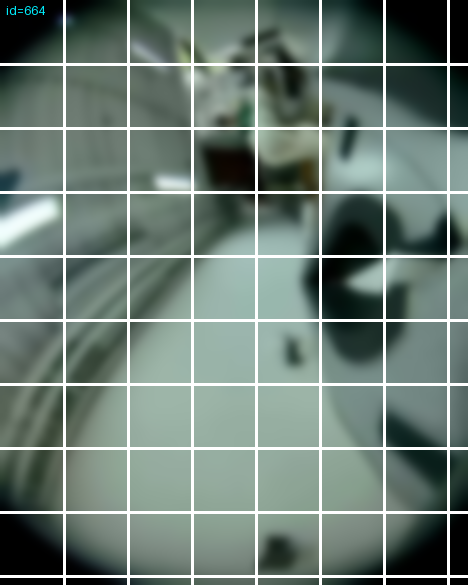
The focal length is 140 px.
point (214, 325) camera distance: 1.17 m.
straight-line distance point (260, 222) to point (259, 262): 3.06 m.
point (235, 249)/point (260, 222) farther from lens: Point (260, 222).
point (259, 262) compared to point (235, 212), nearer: Point (259, 262).
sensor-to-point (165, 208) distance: 2.11 m.
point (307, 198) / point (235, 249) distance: 2.15 m.
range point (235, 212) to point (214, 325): 4.63 m.
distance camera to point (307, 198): 2.65 m.
